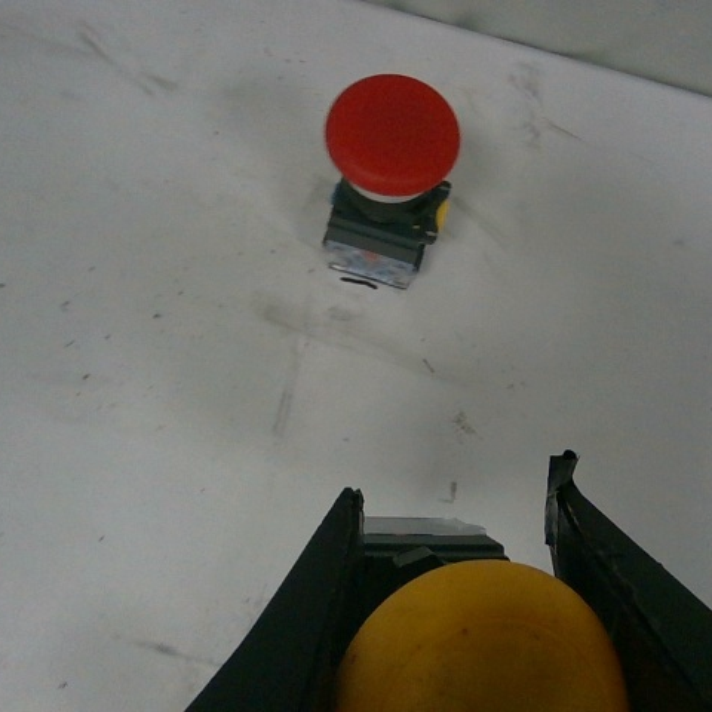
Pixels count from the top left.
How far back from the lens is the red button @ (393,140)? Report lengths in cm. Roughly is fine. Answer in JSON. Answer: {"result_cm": 17}
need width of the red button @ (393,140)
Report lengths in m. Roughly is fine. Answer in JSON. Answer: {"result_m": 0.04}
